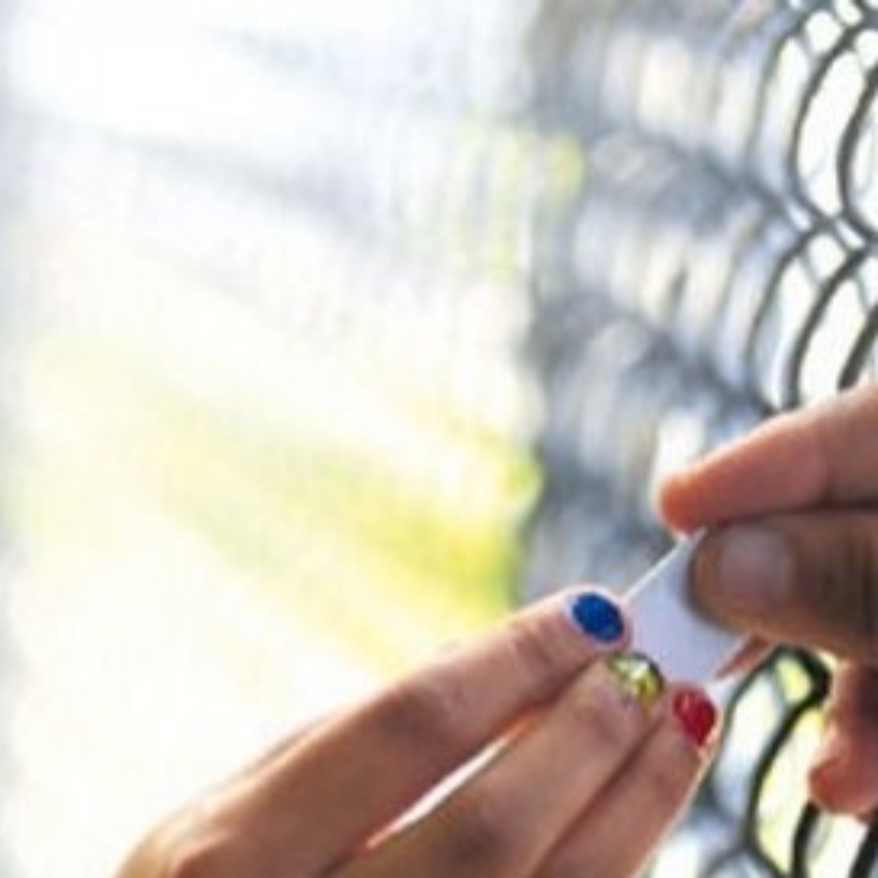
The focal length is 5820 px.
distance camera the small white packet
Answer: approximately 105.2 centimetres
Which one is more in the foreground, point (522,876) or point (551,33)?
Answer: point (522,876)
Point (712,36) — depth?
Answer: approximately 121.9 centimetres
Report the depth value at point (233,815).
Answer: approximately 105.9 centimetres
